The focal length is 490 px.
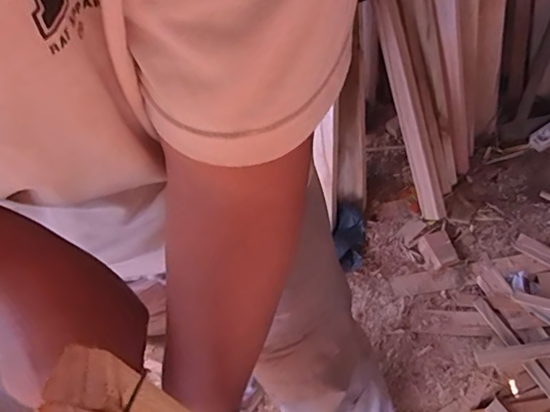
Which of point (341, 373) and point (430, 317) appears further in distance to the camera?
point (430, 317)

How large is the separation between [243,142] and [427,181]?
1117 mm

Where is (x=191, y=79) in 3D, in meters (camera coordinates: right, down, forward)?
(-0.036, -0.056, 0.219)

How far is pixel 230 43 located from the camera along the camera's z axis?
0.203 m

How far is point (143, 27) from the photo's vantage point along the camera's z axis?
208 millimetres

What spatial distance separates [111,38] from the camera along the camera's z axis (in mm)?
209

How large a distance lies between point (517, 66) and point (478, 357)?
2.990 feet

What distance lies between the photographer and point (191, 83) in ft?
0.724

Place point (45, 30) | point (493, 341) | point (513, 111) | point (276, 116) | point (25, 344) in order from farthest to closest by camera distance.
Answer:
point (513, 111), point (493, 341), point (25, 344), point (276, 116), point (45, 30)

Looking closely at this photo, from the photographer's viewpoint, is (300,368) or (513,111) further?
(513,111)

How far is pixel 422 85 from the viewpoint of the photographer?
50.88 inches

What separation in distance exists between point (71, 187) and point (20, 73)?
112 millimetres

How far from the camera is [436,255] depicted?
1239mm

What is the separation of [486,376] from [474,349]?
0.065 metres

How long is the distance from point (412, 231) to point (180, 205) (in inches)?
42.63

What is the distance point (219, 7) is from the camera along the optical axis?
19.3 cm

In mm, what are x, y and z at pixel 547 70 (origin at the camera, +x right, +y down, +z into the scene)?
(866, -432, 1422)

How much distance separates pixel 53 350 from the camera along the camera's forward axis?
1.133 feet

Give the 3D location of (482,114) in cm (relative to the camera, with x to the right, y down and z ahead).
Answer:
(59.4, -26.2, 131.0)

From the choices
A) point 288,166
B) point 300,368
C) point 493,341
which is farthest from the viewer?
point 493,341

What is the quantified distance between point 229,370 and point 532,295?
38.16 inches

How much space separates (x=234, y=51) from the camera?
8.09 inches

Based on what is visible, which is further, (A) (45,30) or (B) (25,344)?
(B) (25,344)
